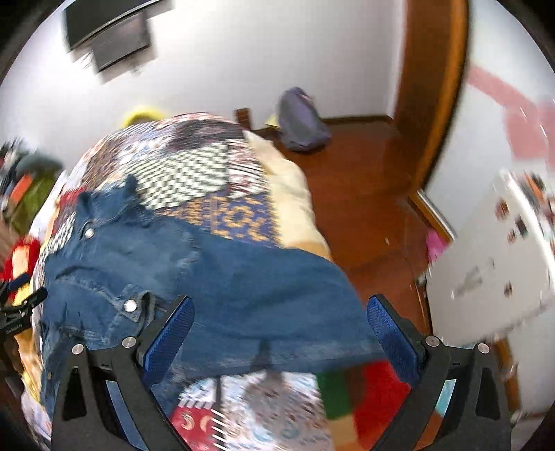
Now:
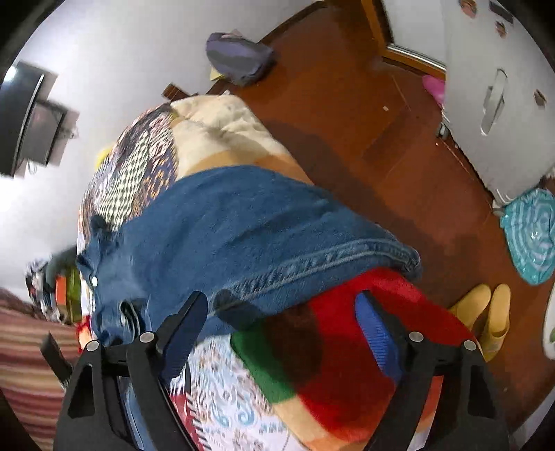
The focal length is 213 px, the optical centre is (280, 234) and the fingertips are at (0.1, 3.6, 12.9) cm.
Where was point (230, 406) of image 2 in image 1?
[277, 425]
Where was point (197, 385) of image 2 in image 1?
[234, 406]
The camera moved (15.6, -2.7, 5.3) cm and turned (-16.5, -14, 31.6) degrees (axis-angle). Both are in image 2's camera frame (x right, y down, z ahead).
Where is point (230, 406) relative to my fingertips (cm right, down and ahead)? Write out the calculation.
Same point in image 1: (277, 425)
Lens distortion: too large to triangulate
Depth by eye ≈ 11.6 cm
Right of the camera ≈ -3.7 cm
Down from the camera ≈ 12.7 cm
From the fingertips = (right, down, depth) - fingertips = (-3.7, 12.7, 11.6) - (0.1, 3.6, 12.9) = (-3.8, 9.1, -1.3) cm
Between the fingers? no
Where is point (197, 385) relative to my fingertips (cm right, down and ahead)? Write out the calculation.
Same point in image 1: (234, 406)
Lens distortion: too large to triangulate
Depth by eye ≈ 14.5 cm
Right of the camera ≈ -7.5 cm
Down from the camera ≈ 13.6 cm
From the fingertips = (right, down, depth) - fingertips = (-7.5, 13.6, 14.5) - (0.1, 3.6, 12.9) = (-7.6, 10.0, 1.6) cm
Between the fingers? no
